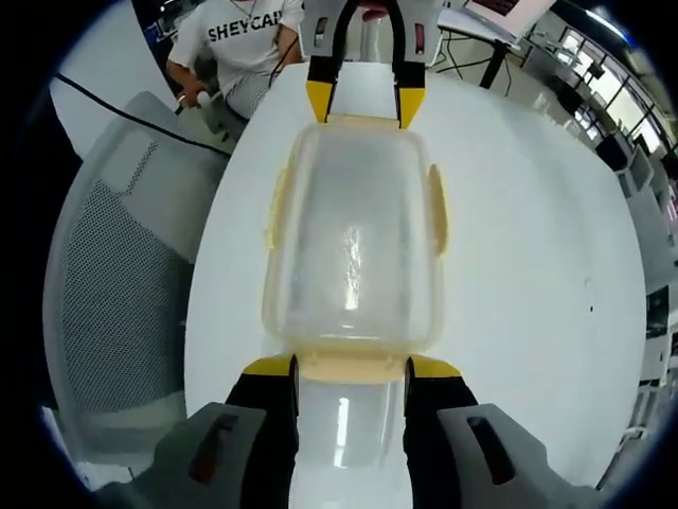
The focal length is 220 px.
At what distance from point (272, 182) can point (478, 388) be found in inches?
12.98

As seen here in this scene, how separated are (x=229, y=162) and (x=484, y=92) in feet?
1.773

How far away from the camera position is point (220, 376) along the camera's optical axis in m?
0.184

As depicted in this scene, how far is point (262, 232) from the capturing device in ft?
0.751

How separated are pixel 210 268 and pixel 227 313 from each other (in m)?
0.055

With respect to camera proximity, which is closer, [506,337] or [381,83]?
[506,337]

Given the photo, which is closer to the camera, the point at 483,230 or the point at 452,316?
the point at 452,316

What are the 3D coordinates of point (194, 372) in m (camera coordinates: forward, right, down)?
(0.183, -0.170, 0.128)

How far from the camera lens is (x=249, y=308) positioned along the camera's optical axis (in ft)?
0.676

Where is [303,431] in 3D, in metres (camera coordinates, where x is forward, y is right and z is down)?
(0.170, -0.043, 0.171)

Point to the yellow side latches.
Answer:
(435,212)

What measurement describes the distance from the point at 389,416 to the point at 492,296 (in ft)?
0.543

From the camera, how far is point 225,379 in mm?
184

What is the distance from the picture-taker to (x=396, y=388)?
0.603ft

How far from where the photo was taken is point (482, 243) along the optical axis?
0.226 m

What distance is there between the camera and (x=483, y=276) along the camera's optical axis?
0.215 metres

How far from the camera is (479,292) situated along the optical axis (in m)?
0.210

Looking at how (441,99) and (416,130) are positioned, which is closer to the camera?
(416,130)

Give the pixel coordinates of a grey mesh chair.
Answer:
(106, 286)

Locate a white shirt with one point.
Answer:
(238, 42)
